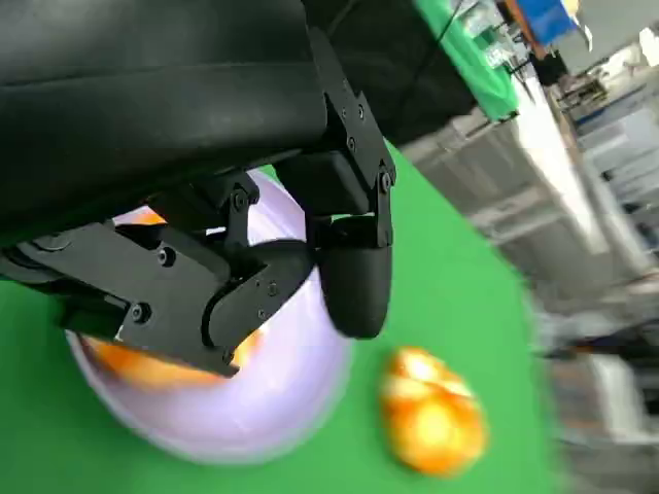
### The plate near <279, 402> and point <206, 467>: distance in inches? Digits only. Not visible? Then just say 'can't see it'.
2.4

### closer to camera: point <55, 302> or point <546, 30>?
point <55, 302>

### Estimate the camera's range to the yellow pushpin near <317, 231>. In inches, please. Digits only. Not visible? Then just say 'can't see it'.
can't see it

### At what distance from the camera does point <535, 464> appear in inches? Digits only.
22.2

